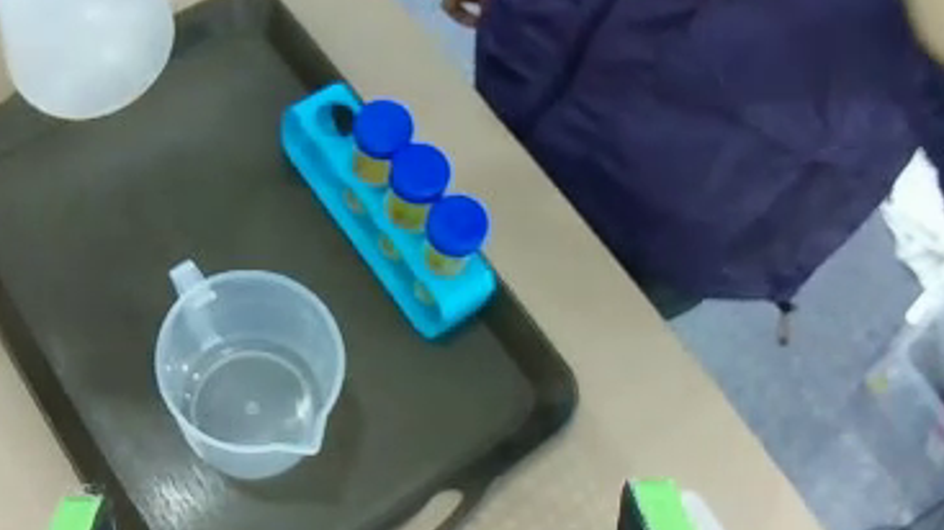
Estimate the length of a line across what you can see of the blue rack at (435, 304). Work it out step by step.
Real size ≈ 17.4 cm
Edges: (301, 102), (468, 318)
Size in pixels = √((468 − 301)² + (318 − 102)²) = 273 px
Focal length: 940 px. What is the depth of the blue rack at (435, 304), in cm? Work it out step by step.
Distance = focal length × real size ÷ size in pixels = 940 × 17.4 ÷ 273 = 59.9 cm
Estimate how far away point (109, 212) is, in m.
0.61
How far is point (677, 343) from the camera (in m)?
0.62
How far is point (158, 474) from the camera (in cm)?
54.8
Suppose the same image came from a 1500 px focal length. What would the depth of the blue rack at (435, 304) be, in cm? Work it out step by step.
Distance = focal length × real size ÷ size in pixels = 1500 × 17.4 ÷ 273 = 95.6 cm
